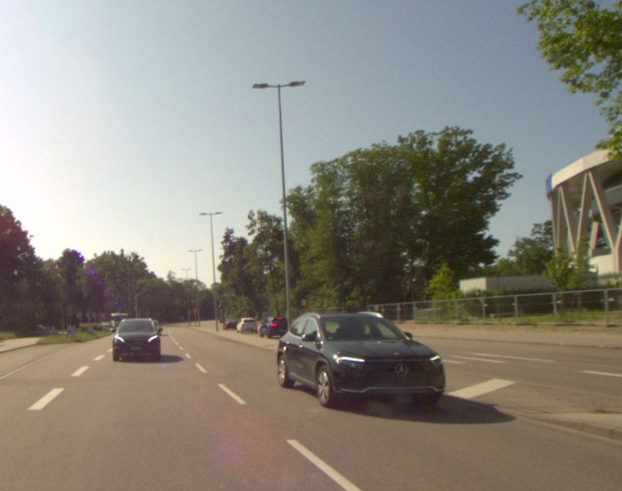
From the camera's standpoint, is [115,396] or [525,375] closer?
[115,396]

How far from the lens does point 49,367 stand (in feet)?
56.8

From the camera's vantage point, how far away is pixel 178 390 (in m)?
11.8

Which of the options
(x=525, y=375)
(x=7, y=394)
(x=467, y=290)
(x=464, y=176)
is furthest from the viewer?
(x=464, y=176)

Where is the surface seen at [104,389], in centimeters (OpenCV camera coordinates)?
(-481, 335, 1177)

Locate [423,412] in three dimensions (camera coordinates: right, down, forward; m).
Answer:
(1.74, 2.84, 9.83)

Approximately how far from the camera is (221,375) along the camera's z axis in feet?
49.7

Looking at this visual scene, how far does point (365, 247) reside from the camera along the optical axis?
77.2m

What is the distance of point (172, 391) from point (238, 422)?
4022 mm

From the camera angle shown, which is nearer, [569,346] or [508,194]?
[569,346]

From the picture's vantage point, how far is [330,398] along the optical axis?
11.2m

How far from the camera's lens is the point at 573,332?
3205 centimetres

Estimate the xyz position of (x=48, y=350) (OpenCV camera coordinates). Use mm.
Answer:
(-14778, 5708, 27656)

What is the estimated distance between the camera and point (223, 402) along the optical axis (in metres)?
10.3

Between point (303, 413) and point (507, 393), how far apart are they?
4929 millimetres

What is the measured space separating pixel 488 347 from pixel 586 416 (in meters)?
17.7

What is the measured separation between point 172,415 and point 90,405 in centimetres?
206

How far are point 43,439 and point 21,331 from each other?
49449 millimetres

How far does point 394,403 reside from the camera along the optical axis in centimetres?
1087

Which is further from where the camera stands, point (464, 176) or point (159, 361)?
point (464, 176)

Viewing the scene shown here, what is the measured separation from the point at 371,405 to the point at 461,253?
243 ft

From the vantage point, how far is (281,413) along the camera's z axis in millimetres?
9331

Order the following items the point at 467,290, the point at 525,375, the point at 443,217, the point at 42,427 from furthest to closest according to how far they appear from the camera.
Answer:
the point at 443,217
the point at 467,290
the point at 525,375
the point at 42,427
